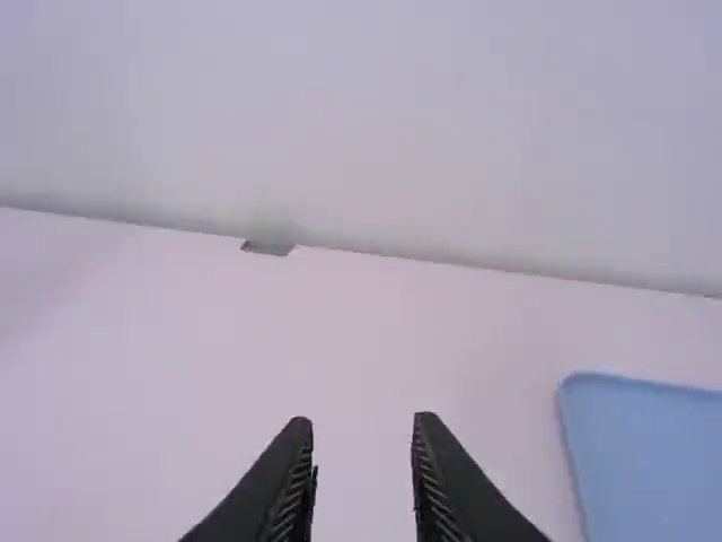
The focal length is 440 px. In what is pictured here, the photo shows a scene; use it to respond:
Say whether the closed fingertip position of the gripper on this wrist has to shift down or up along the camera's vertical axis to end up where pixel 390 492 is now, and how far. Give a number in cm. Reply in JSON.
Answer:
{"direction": "down", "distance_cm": 12.7}

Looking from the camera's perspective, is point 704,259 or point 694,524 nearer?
point 694,524

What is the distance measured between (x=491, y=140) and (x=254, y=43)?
0.948 ft

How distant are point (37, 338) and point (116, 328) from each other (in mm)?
75

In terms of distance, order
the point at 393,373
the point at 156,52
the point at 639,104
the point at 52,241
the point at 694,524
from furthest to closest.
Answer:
1. the point at 52,241
2. the point at 156,52
3. the point at 639,104
4. the point at 393,373
5. the point at 694,524

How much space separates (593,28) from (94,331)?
1.931ft

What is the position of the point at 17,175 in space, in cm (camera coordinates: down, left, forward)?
(-15.1, 51.8, 65.8)

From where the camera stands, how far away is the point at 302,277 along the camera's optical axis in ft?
1.788

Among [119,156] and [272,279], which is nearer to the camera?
[272,279]

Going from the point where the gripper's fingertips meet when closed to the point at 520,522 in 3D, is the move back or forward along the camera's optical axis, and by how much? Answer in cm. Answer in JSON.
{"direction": "back", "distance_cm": 4.0}

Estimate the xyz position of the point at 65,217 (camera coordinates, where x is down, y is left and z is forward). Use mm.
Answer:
(-86, 435, 643)

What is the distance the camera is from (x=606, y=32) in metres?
0.429

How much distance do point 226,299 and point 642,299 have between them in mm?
492

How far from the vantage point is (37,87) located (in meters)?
0.572

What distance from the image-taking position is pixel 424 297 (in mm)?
519

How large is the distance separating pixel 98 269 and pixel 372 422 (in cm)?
39.6

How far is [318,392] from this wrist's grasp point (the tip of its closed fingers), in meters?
0.320

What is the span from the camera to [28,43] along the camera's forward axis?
541 mm

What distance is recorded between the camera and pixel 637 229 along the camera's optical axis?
533 millimetres

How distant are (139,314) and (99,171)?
0.901 ft

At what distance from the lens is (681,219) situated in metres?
0.516

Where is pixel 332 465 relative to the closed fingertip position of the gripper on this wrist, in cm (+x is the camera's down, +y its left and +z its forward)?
(11.4, 2.4, 25.1)

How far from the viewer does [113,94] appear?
55.7 cm

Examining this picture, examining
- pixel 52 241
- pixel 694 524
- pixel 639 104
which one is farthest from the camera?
pixel 52 241

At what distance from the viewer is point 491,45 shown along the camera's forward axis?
17.85 inches

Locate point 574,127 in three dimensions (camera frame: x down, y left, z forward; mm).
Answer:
(-163, -233, 481)

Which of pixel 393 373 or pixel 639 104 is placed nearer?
pixel 393 373
